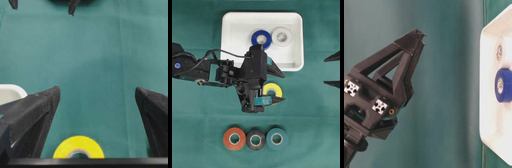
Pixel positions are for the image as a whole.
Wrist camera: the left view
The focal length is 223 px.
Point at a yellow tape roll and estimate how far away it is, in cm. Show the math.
Pixel: (78, 147)
Endpoints: (57, 146), (100, 146)
Apparent size = 100 - 57 = 43 px
Physical size ~ 6.5 cm
Depth = focal length * physical size / apparent size = 223 * 6.5 / 43 = 33.7 cm
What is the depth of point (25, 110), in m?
0.111
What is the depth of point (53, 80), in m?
0.403
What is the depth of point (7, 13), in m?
0.471
